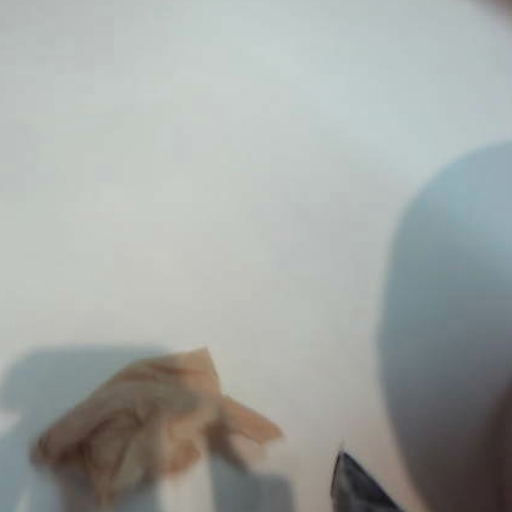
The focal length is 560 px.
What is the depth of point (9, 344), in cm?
28.5
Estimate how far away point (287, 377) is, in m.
0.280
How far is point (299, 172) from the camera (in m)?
0.359
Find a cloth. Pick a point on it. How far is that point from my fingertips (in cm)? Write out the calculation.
Where the fingertips would meet: at (127, 456), depth ≈ 9.6 cm
Cloth: at (163, 412), depth ≈ 22.3 cm
Forward = object depth - fingertip depth = 22.3 - 9.6 = 12.7 cm
Right of the fingertips ≈ 0.2 cm
Down from the fingertips ≈ 3.2 cm
Total distance = sqrt(forward^2 + right^2 + down^2) = sqrt(12.7^2 + 0.2^2 + 3.2^2) = 13.1 cm
